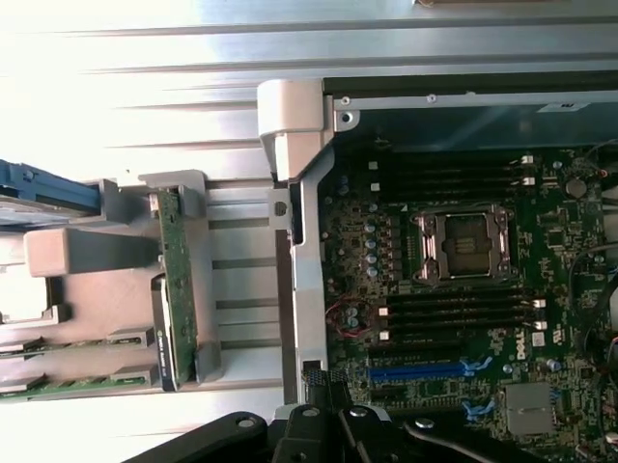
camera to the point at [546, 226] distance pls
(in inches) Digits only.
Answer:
14.6
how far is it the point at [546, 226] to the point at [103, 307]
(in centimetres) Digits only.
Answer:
43.7
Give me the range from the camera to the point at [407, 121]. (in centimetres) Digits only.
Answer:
25.4
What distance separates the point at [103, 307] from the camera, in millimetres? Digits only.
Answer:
363
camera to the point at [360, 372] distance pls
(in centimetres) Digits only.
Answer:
36.0
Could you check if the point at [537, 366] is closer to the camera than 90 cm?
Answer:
Yep
